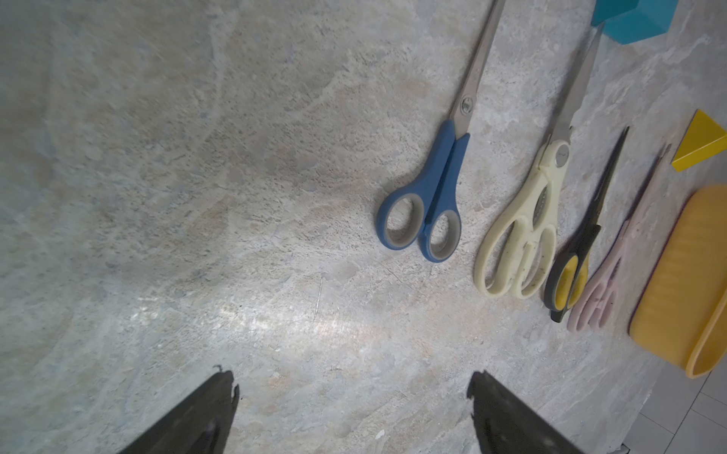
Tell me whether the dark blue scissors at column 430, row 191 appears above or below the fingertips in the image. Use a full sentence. In the image, the dark blue scissors at column 430, row 191 is above the fingertips.
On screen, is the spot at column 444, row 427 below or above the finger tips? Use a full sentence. The spot at column 444, row 427 appears below the finger tips in the picture.
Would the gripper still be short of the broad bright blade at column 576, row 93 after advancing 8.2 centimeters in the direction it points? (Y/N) Y
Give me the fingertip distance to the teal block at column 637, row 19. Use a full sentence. The Euclidean distance from the gripper fingertips to the teal block at column 637, row 19 is 27.6 centimeters.
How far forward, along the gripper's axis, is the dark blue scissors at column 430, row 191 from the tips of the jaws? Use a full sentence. To be level with the dark blue scissors at column 430, row 191, the gripper must still advance 8.6 centimeters.
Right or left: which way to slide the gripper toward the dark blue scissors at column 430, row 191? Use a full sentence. The side of the gripper that the dark blue scissors at column 430, row 191 is on is the right.
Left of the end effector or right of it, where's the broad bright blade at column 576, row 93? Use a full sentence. From the hand's current position, the broad bright blade at column 576, row 93 is to the right.
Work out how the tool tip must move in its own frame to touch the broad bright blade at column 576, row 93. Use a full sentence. The hand-frame displacement from the fingertips to the broad bright blade at column 576, row 93 is 16.3 centimeters to the right, 9.2 centimeters up and 14.9 centimeters forward.
